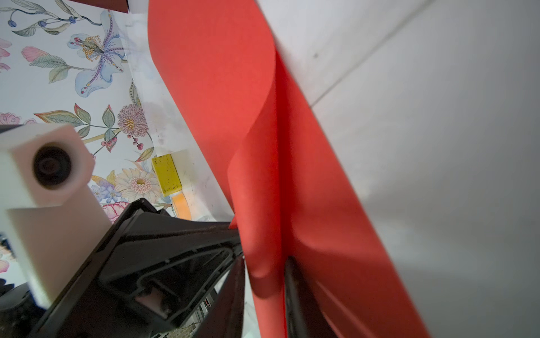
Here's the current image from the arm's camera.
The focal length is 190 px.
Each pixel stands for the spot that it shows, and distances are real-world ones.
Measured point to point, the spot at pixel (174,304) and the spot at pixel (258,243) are 9.3 centimetres apart.
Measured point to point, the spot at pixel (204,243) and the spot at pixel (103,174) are 61.3 centimetres apart.
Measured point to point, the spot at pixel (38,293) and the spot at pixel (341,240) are 15.1 centimetres apart.
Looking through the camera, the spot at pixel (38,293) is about 9.7 centimetres away.
